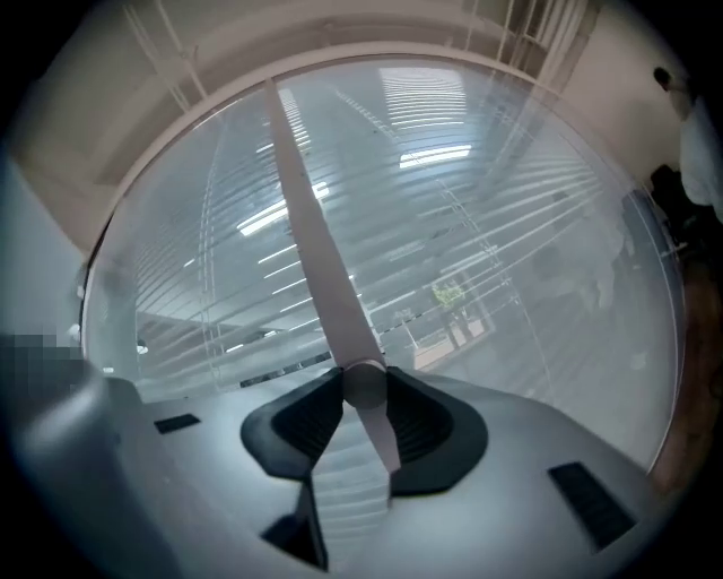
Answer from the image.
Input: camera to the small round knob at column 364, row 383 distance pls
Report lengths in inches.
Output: 4.0
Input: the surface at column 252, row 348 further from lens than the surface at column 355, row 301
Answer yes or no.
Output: Yes
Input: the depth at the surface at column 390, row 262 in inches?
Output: 6.1
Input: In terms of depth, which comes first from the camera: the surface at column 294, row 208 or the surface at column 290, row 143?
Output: surface at column 294, row 208
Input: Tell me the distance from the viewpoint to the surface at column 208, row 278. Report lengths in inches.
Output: 6.9
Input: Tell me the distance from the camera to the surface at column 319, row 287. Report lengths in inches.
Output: 5.1
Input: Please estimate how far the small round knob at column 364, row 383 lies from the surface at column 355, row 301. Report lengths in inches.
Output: 2.3
